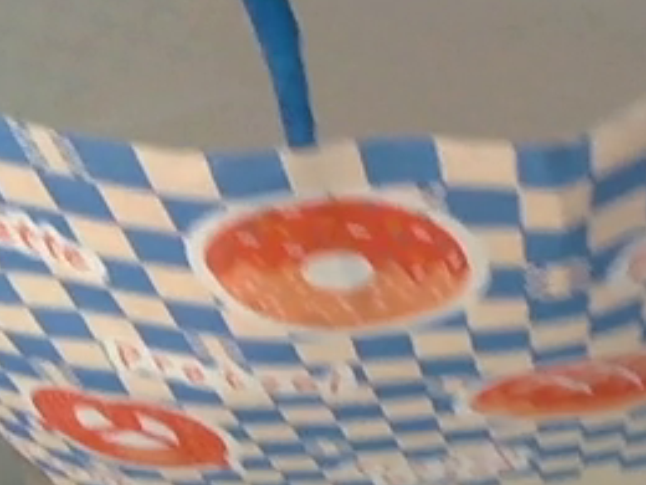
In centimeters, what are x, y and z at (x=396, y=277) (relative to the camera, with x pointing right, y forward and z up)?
(1.3, 17.6, -0.6)

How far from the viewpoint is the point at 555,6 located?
0.374 metres

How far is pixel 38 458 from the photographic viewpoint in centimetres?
30.8

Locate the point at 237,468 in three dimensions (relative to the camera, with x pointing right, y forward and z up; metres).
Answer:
(-0.023, 0.276, -0.062)

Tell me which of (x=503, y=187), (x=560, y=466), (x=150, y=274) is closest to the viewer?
(x=503, y=187)

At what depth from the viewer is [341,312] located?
0.617ft

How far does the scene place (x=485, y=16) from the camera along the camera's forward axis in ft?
1.279

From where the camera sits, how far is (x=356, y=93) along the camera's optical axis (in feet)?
1.484

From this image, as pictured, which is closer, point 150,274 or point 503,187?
point 503,187

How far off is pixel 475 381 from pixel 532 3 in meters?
0.211

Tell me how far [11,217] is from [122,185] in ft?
0.108

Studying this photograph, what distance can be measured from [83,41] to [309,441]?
228 mm

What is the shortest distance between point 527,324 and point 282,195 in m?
0.060

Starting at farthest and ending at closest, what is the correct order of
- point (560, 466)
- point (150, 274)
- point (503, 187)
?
point (560, 466)
point (150, 274)
point (503, 187)

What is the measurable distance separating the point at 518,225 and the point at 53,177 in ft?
0.258

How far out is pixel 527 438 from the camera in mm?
250

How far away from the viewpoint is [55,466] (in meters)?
0.306

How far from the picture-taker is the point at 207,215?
0.543 feet

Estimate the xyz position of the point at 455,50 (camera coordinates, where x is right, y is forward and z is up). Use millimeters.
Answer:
(57, 411, 82)

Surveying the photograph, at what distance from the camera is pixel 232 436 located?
252mm

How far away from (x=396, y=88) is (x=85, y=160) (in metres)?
0.293

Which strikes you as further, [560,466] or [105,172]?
[560,466]
